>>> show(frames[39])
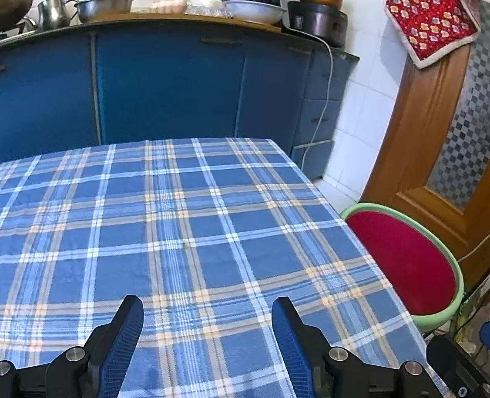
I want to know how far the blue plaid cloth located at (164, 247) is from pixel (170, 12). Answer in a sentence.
I get 26.7 inches.
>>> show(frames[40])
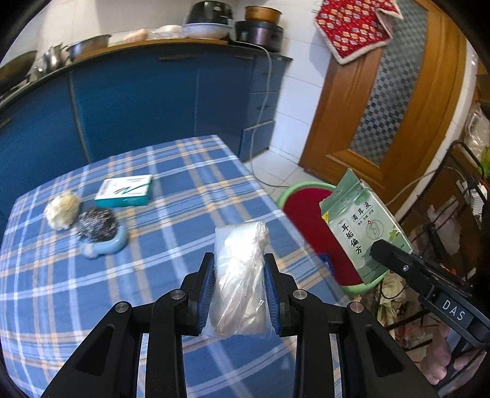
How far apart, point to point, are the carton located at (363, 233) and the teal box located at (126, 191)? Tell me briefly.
Somewhere around 11.5 inches.
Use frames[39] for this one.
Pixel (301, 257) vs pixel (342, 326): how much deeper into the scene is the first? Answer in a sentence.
It's 2.6 inches deeper.
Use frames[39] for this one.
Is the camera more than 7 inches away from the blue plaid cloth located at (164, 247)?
Yep.
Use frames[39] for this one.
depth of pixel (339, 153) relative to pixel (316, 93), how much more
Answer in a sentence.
Depth difference is 13.4 inches.
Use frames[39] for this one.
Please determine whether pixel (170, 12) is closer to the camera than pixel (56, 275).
Nope.
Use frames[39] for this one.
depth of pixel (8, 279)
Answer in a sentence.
It's 7.2 inches away.
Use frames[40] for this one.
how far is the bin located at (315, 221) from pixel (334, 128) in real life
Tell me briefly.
Roughly 35.1 inches.
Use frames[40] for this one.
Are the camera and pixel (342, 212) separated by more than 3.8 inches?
Yep.
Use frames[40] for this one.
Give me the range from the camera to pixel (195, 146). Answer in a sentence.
I'd say 14.6 inches.
